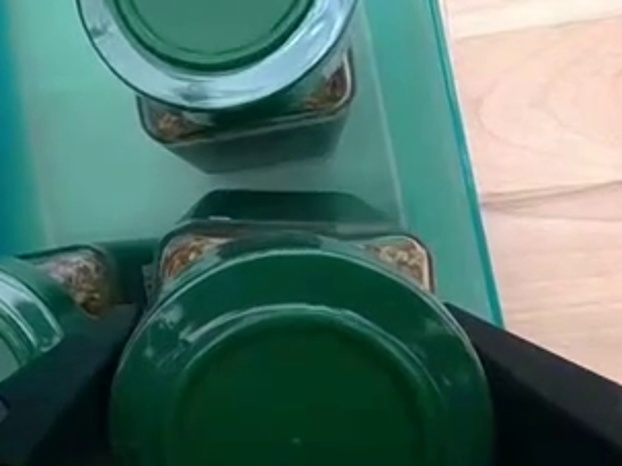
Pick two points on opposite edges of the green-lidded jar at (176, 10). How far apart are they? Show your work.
True size ≈ 4.0 cm
Opposite edges: (81, 10), (352, 10)
Apparent size = 352 - 81 = 271 px
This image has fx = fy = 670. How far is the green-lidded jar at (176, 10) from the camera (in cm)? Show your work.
Distance = focal length * true size / apparent size = 670 * 4.0 / 271 = 9.9 cm
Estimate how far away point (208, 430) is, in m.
0.08
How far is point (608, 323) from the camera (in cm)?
19.4
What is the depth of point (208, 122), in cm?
11.4
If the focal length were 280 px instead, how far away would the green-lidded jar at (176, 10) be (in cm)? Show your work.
Distance = focal length * true size / apparent size = 280 * 4.0 / 271 = 4.1 cm
